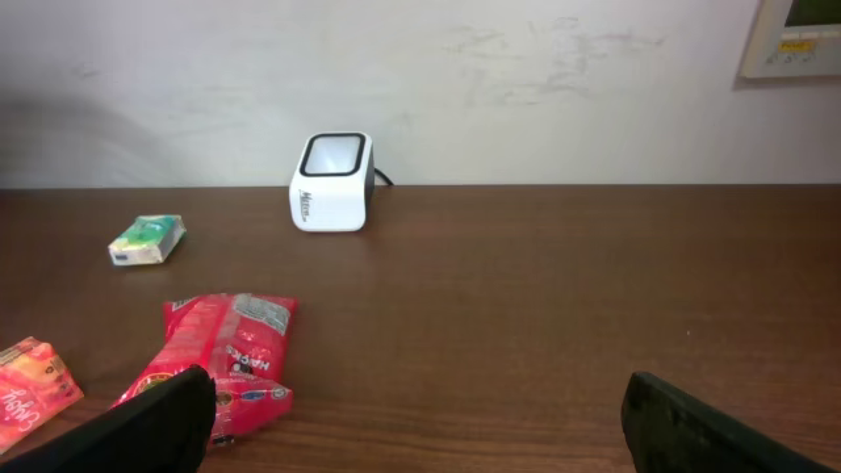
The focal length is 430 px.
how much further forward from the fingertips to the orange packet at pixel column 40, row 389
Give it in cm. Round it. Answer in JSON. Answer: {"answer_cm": 14}
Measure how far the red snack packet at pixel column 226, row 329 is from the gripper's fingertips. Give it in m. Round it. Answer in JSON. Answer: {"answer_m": 0.25}
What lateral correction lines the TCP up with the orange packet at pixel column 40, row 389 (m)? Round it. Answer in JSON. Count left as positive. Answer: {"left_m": 0.25}
